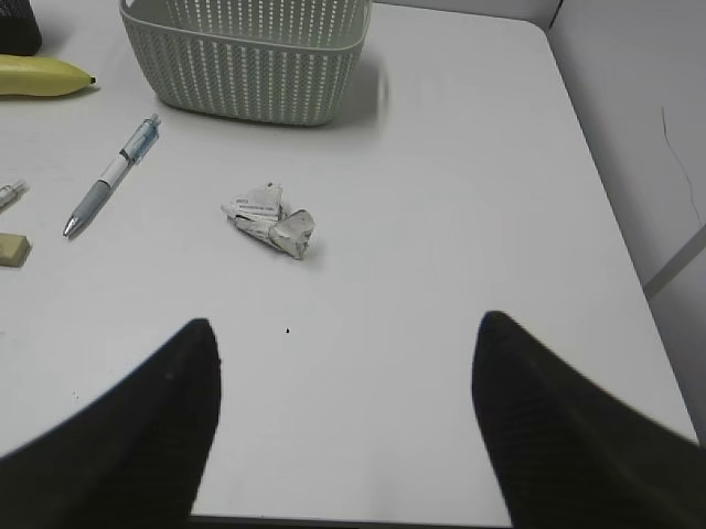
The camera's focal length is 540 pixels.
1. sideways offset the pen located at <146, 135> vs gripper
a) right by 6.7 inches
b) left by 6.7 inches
b
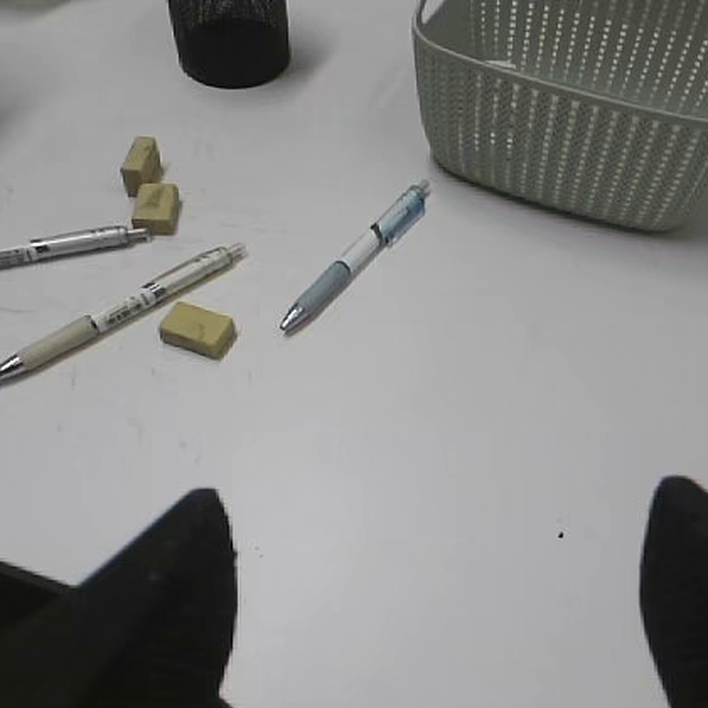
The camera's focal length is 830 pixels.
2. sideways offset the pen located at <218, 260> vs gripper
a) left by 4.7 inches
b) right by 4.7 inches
a
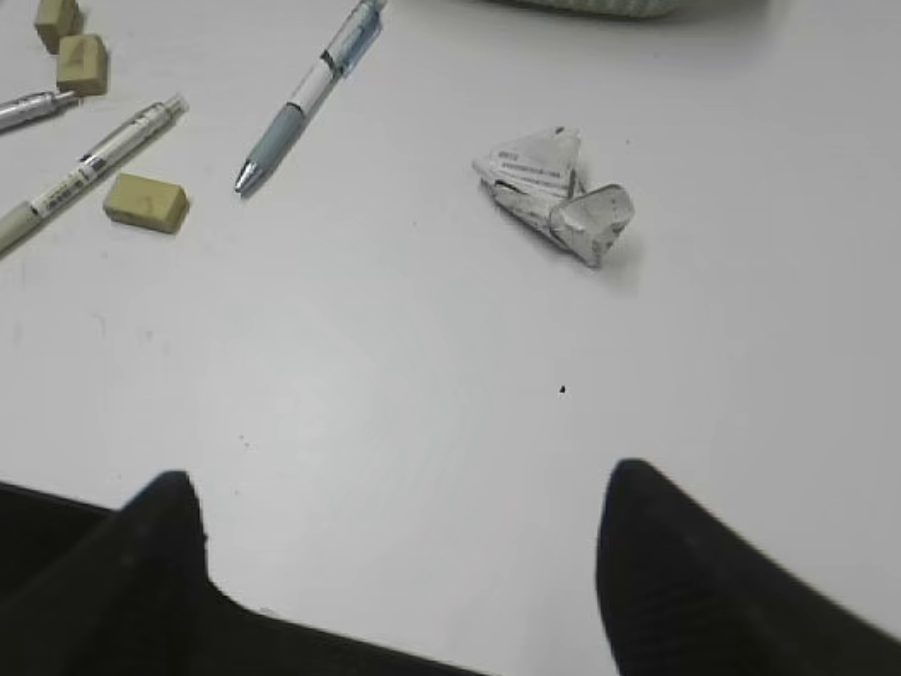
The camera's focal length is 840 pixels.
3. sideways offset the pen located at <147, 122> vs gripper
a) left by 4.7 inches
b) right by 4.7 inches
a
